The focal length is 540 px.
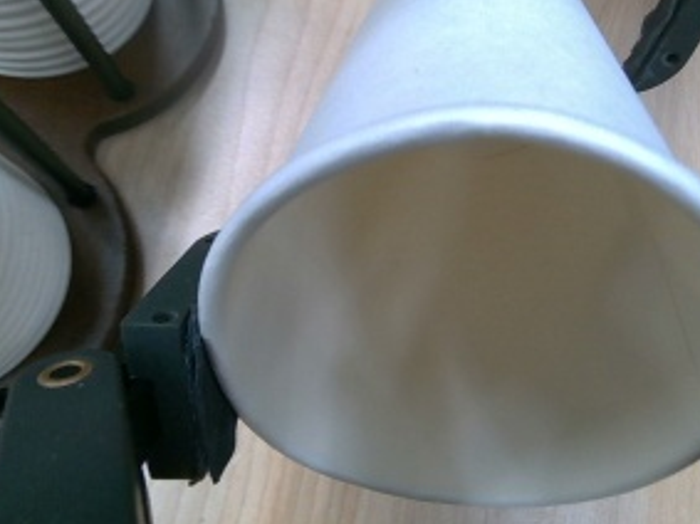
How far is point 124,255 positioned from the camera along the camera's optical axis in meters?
0.169

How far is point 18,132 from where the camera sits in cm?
12.7

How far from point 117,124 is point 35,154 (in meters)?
0.047

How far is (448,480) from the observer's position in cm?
8.4

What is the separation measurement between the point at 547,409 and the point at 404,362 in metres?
0.025

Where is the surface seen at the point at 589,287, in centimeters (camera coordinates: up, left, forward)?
(-0.4, -3.9, 8.5)

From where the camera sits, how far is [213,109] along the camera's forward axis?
0.193m

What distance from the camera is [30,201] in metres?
0.146

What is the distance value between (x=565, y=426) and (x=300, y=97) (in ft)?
0.502

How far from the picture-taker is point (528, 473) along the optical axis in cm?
8.2

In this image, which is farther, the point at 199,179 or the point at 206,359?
the point at 199,179

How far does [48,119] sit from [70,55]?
0.021 metres

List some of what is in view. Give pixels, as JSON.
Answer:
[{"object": "cup", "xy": [486, 315]}]

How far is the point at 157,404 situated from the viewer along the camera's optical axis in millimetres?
70

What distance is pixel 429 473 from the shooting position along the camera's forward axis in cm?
8.4

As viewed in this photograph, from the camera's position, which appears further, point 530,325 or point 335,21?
point 335,21

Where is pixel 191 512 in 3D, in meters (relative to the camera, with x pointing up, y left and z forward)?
(-0.076, 0.047, 0.165)
